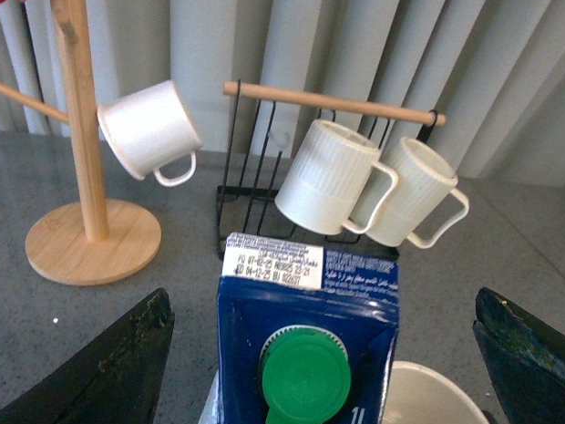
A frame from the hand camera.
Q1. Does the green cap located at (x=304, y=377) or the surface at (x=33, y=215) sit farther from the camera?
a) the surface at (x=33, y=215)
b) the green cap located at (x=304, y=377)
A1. a

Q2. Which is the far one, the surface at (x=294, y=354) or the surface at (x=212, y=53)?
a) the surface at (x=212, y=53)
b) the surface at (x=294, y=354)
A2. a

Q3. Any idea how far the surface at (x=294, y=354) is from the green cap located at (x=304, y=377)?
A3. 0.8 centimetres

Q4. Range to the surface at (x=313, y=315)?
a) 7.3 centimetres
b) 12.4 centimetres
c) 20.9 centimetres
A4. b

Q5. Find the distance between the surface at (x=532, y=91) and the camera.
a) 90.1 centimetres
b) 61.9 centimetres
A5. b

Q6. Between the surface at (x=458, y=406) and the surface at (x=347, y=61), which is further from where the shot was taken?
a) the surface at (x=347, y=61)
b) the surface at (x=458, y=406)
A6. a

